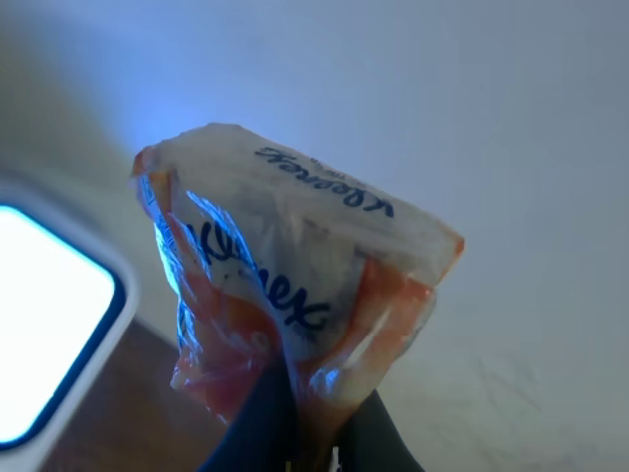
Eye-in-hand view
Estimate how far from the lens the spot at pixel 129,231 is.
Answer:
22.5 centimetres
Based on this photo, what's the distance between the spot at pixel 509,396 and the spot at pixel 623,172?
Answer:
18.3 centimetres
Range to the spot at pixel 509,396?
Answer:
29.4 centimetres
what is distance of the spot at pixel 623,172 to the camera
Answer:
17.2 centimetres
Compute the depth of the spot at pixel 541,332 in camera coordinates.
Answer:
24.4 centimetres
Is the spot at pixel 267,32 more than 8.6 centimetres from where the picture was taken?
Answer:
yes
